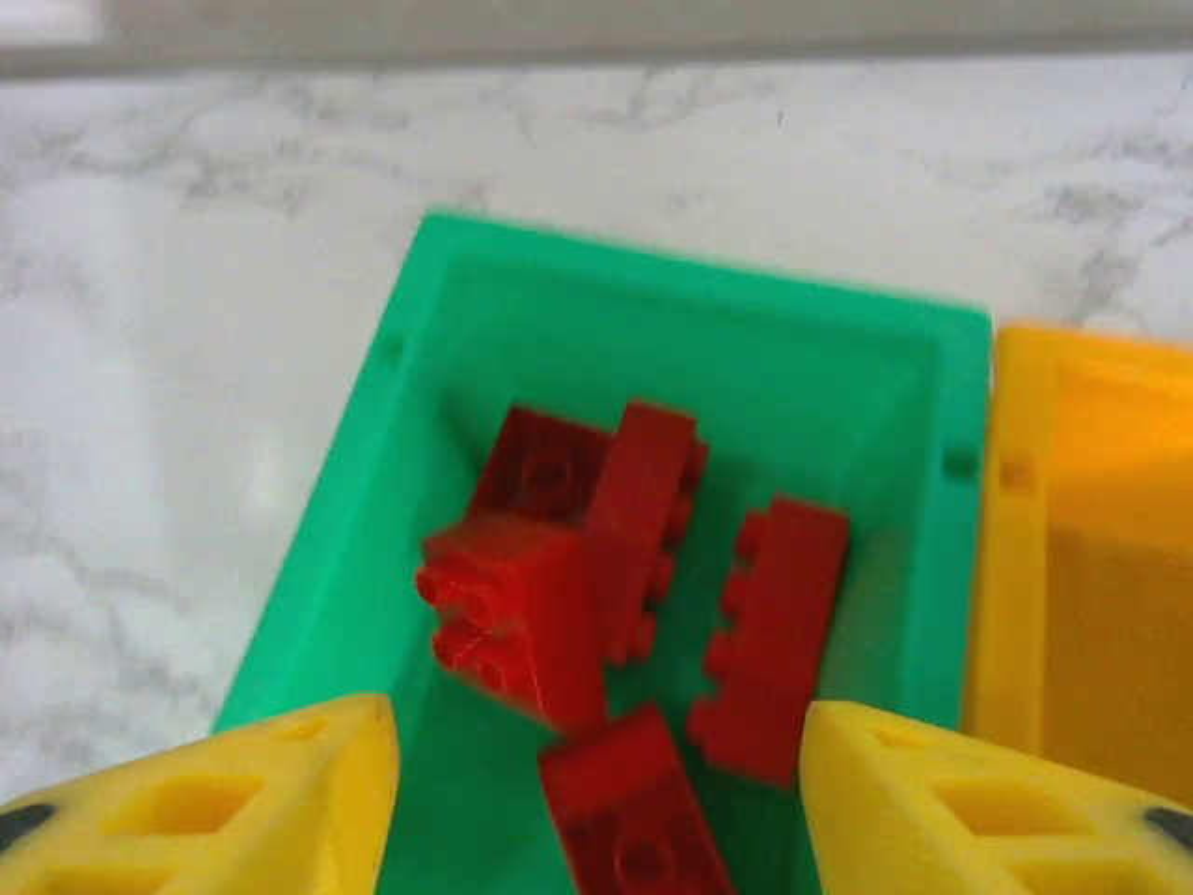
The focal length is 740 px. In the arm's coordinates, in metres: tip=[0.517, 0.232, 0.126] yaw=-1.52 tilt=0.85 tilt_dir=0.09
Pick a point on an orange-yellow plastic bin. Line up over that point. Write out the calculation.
Orange-yellow plastic bin: pixel (1100, 560)
Going straight down, the gripper lands at: (620, 756)
Gap right in the picture ~ 0.131 m
Gap up in the picture ~ 0.050 m
Picture right, in the arm's axes = (cos(yaw), sin(yaw)) = (cos(-1.52), sin(-1.52)) = (0.051, -0.999)
Picture up, in the arm's axes = (-sin(yaw), cos(yaw)) = (0.999, 0.051)
Move = gap right * picture right + gap up * picture up = 0.131 * (0.051, -0.999) + 0.050 * (0.999, 0.051) = (0.057, -0.128) m
Goal = tip + move = (0.517, 0.232) + (0.057, -0.128) = (0.574, 0.104) m
Distance to move = sqrt(0.057**2 + (-0.128)**2) = 0.140 m
Lined up before moving (within 0.02 m)? 0.140 >= 0.02, so no
